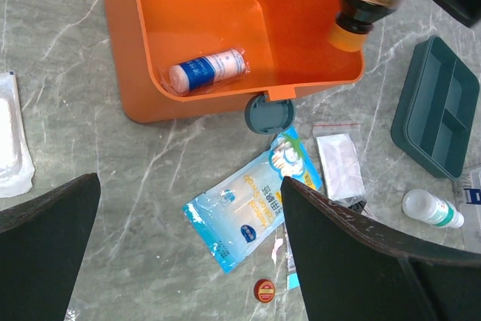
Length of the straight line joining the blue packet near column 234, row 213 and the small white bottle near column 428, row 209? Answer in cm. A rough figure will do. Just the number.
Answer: 31
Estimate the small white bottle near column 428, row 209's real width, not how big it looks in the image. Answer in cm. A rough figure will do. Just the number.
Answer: 4
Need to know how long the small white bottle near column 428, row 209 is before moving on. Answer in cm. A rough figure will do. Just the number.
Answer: 11
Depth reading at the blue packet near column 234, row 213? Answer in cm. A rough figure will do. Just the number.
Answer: 36
